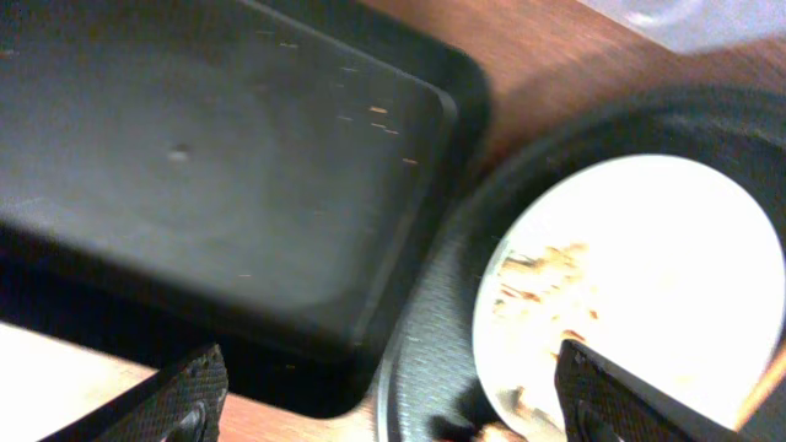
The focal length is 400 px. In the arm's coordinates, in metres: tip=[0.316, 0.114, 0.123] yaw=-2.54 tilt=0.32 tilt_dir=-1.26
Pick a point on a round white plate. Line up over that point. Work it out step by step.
Round white plate: pixel (676, 228)
Where the gripper would land: (370, 247)
Gap right in the image ≈ 0.183 m
Gap up in the image ≈ 0.010 m
Image right, in the arm's axes = (cos(yaw), sin(yaw)) = (cos(-2.54), sin(-2.54)) = (-0.824, -0.566)
Image up, in the arm's axes = (-sin(yaw), cos(yaw)) = (0.566, -0.824)
Move = gap right · image right + gap up · image up = 0.183 · (-0.824, -0.566) + 0.010 · (0.566, -0.824) = (-0.145, -0.112) m
New position = tip + move = (0.316, 0.114) + (-0.145, -0.112) = (0.171, 0.002) m
Length of the move = √((-0.145)² + (-0.112)²) = 0.183 m
Already lined up (within 0.02 m)? 0.183 ≥ 0.02, so no
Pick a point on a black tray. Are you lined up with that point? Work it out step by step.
Black tray: pixel (238, 135)
Where the gripper would land: (370, 247)
Gap right in the image ≈ -0.068 m
Gap up in the image ≈ 0.061 m
Image right, in the arm's axes = (cos(yaw), sin(yaw)) = (cos(-2.54), sin(-2.54)) = (-0.824, -0.566)
Image up, in the arm's axes = (-sin(yaw), cos(yaw)) = (0.566, -0.824)
Move = gap right · image right + gap up · image up = -0.068 · (-0.824, -0.566) + 0.061 · (0.566, -0.824) = (0.091, -0.012) m
New position = tip + move = (0.316, 0.114) + (0.091, -0.012) = (0.407, 0.102) m
Length of the move = √(0.091² + (-0.012)²) = 0.092 m
Lined up (within 0.02 m)? 0.092 ≥ 0.02, so no
